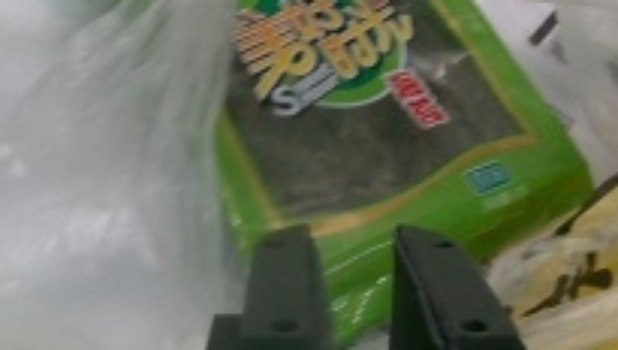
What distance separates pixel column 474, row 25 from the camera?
8.1 in

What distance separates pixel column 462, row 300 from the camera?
3.1 in

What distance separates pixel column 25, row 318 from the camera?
5.8 in

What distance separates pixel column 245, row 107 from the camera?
6.5 in

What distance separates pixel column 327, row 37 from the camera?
7.4 in

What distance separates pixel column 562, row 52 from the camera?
9.2 in

